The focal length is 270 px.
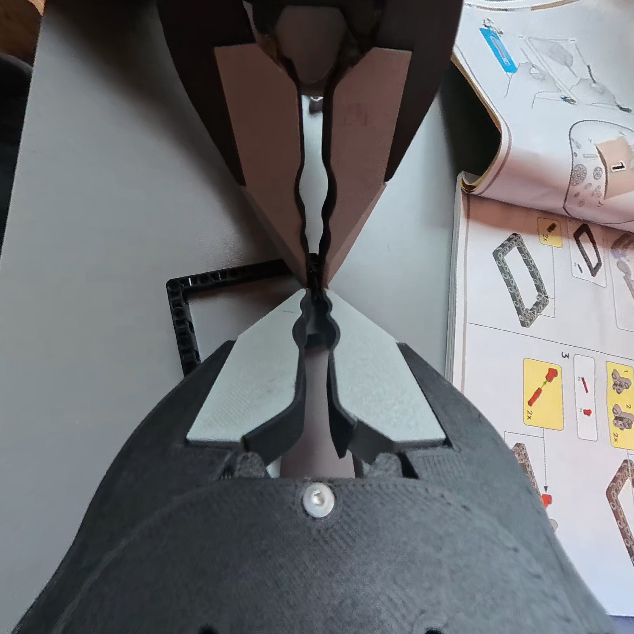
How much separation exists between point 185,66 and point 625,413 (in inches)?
12.20

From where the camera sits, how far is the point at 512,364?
0.577 feet

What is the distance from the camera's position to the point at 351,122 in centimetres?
9.9

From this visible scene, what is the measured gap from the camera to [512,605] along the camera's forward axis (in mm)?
38

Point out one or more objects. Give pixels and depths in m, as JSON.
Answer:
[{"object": "booklet", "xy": [548, 308], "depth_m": 0.190}]

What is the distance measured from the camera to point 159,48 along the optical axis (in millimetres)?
182

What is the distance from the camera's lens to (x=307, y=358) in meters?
0.157

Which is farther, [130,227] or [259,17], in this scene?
[130,227]

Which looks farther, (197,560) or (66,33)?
(66,33)

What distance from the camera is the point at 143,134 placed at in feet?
0.551

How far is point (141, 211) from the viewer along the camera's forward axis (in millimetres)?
158

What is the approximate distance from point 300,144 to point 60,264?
0.473 ft

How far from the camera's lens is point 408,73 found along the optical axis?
91 mm

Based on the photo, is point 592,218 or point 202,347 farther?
point 592,218

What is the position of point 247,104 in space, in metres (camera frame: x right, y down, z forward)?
(-0.024, -0.075, 0.093)

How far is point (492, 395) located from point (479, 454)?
13.2cm

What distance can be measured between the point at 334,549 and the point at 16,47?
116.1 centimetres

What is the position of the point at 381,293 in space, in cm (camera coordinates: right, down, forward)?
(4.3, -1.5, 17.5)
